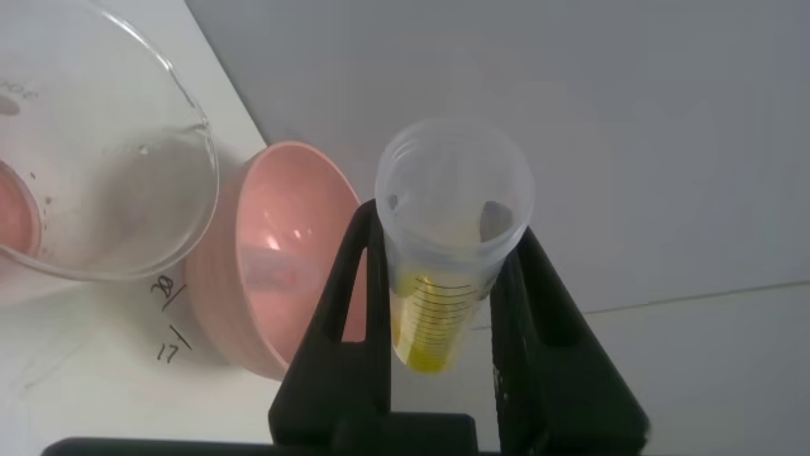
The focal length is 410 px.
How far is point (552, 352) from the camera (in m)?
0.077
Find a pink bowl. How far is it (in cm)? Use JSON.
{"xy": [287, 203], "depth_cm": 29.0}
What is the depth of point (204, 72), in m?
0.292
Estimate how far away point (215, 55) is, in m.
0.307
